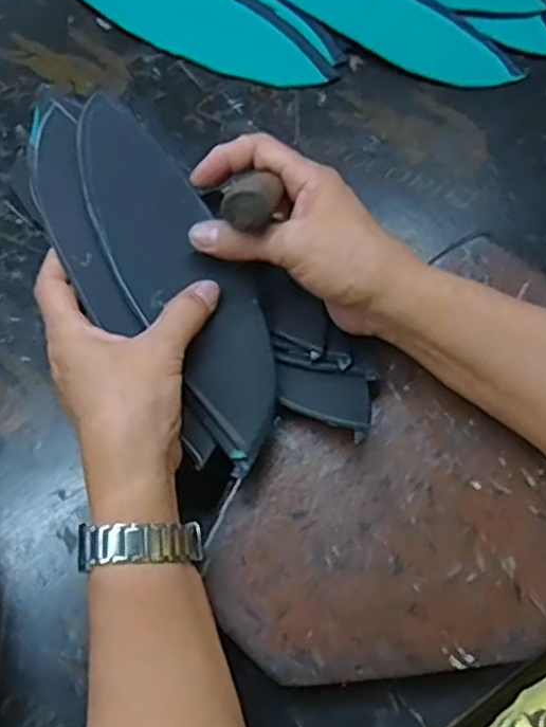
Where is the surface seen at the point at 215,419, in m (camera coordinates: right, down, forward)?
(-0.030, 0.029, 0.366)

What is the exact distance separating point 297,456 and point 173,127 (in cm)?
25.9

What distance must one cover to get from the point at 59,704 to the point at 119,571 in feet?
0.34

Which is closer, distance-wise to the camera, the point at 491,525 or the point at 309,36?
the point at 491,525

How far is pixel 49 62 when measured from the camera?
1.711 ft

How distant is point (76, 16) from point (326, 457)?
0.40m

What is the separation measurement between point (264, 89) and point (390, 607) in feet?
1.19

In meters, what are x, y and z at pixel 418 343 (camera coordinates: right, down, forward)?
(0.075, -0.010, 0.369)

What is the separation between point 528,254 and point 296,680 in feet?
0.96

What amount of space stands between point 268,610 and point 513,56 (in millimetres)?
414

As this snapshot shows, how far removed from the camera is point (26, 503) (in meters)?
0.39

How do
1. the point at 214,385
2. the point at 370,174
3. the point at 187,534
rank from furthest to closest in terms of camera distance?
the point at 370,174 → the point at 214,385 → the point at 187,534

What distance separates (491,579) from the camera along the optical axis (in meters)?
0.36

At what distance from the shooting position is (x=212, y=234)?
379mm

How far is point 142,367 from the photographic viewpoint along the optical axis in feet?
1.09

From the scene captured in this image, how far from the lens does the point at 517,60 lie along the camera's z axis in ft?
1.68

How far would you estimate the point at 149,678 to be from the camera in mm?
296

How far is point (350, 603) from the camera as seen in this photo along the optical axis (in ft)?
1.16

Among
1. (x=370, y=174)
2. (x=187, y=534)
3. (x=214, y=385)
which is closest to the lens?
(x=187, y=534)

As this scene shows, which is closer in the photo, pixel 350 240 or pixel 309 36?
pixel 350 240

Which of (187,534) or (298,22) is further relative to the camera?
(298,22)

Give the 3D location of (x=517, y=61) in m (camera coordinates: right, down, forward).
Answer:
(0.173, -0.213, 0.511)

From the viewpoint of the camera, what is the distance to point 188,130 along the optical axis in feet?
1.63
